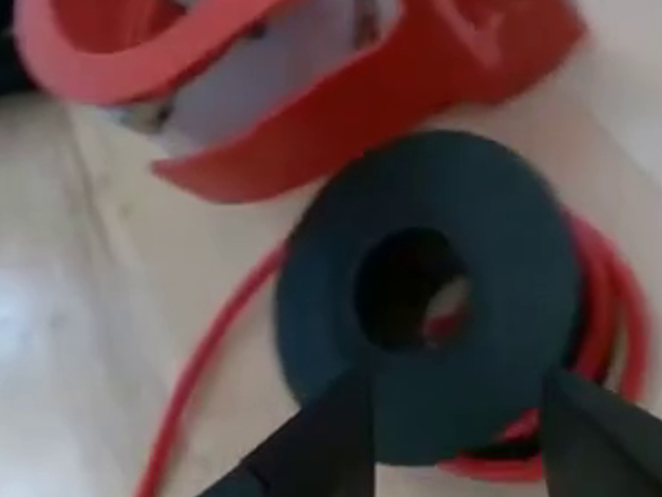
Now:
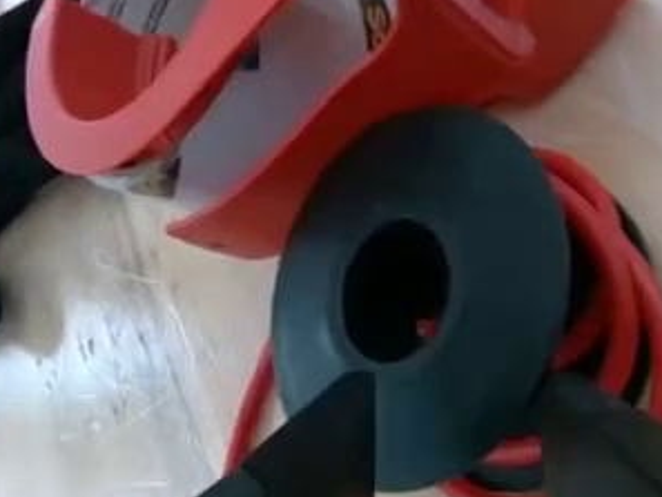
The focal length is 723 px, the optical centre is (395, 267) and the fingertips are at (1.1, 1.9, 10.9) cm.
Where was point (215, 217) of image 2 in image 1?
[200, 163]
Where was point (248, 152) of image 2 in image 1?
[240, 110]
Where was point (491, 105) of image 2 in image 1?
[462, 103]
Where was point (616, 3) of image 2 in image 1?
[571, 38]
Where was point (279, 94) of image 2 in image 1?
[277, 63]
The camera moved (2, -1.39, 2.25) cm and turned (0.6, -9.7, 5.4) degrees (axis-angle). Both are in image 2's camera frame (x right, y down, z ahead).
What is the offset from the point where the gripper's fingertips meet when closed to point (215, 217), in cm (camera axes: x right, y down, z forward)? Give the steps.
In image 1: (200, 163)
Lens distortion: small
With the camera's turn undone = (200, 163) rotated by (-0.6, 9.7, -5.4) degrees = (319, 186)
Disparity in x = 319 − 215 = 104 px
Pixels from centre = 319 − 395 = -76 px
Depth = (focal length × move right − pixels from centre × move ahead) ÷ disparity = (723 × 2 − (-76) × 2.25) ÷ 104 = (1446 − (-171)) ÷ 104 = 1617 ÷ 104 = 15.5 cm
Right of the camera = (x − centre x) × depth ÷ focal length = (215 − 395) × 15.5 ÷ 723 = -3.9 cm
Down from the camera = (y − centre y) × depth ÷ focal length = (217 − 267) × 15.5 ÷ 723 = -1.1 cm
Offset = (right, down, depth) − fingertips = (-3.9, -1.1, 15.5) − (1.1, 1.9, 10.9) = (-5.0, -3.0, 4.6) cm
Between the fingers? no
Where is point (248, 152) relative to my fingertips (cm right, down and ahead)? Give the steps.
In image 1: (240, 110)
Lens distortion: small
With the camera's turn undone = (240, 110) rotated by (-0.6, 9.7, -5.4) degrees = (351, 131)
Disparity in x = 351 − 248 = 103 px
Pixels from centre = 351 − 395 = -44 px
Depth = (focal length × move right − pixels from centre × move ahead) ÷ disparity = (723 × 2 − (-44) × 2.25) ÷ 103 = (1446 − (-99)) ÷ 103 = 1545 ÷ 103 = 15.0 cm
Right of the camera = (x − centre x) × depth ÷ focal length = (248 − 395) × 15.0 ÷ 723 = -3.0 cm
Down from the camera = (y − centre y) × depth ÷ focal length = (152 − 267) × 15.0 ÷ 723 = -2.4 cm
Offset = (right, down, depth) − fingertips = (-3.0, -2.4, 15.0) − (1.1, 1.9, 10.9) = (-4.1, -4.3, 4.1) cm
Between the fingers? no
